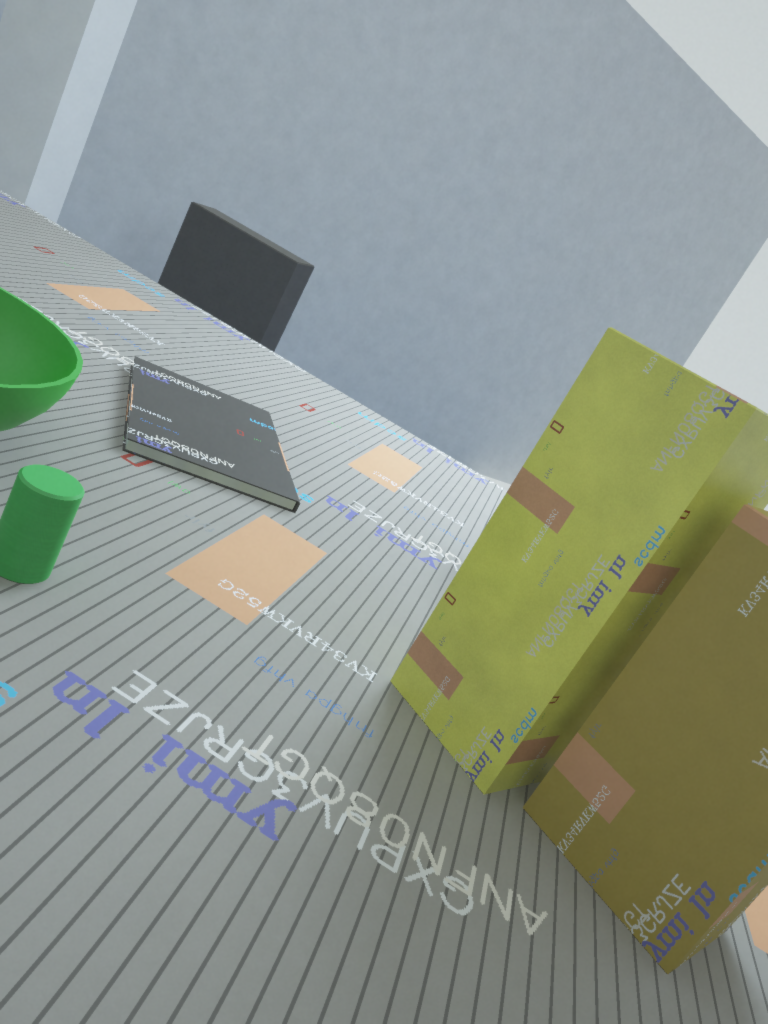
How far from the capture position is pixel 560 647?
13.61 inches

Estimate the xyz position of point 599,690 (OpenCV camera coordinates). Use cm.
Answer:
(10.0, 8.3, 37.3)

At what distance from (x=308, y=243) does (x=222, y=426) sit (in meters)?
3.419

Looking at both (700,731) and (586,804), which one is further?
(586,804)

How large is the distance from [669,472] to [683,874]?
0.160m

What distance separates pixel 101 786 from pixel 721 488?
257 mm

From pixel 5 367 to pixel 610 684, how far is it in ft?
1.221

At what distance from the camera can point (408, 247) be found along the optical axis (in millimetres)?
4041

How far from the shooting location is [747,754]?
0.306 meters

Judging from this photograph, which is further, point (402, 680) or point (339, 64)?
point (339, 64)

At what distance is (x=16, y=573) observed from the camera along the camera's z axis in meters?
0.328

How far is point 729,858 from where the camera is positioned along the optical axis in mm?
307

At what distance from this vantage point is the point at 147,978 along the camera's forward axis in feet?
0.698

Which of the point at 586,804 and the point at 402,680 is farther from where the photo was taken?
the point at 402,680

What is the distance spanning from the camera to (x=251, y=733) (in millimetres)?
322

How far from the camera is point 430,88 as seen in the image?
3.660 m

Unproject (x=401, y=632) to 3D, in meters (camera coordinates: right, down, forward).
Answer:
(0.010, 0.070, 0.468)
